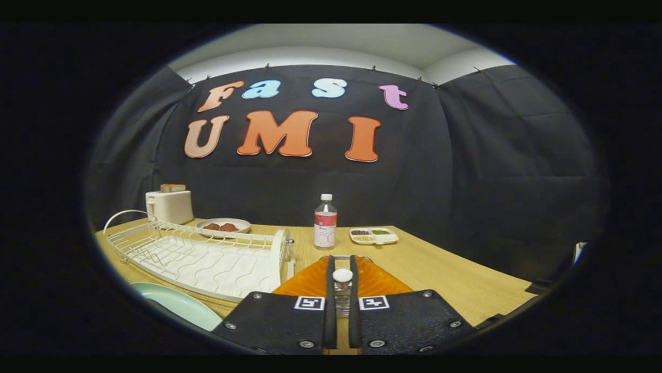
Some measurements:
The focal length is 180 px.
Camera-to-point 221,160 range (metres)?
Answer:
about 0.700 m
Is point 190,170 more distant from the camera than 0.3 m? (Y/N)
Answer:
Y
At what distance from the camera does point 227,169 appear (metres)?
Answer:
about 0.703 m
What's the distance to point 329,79 from the camera position (metres)?
Answer:
about 0.744 m
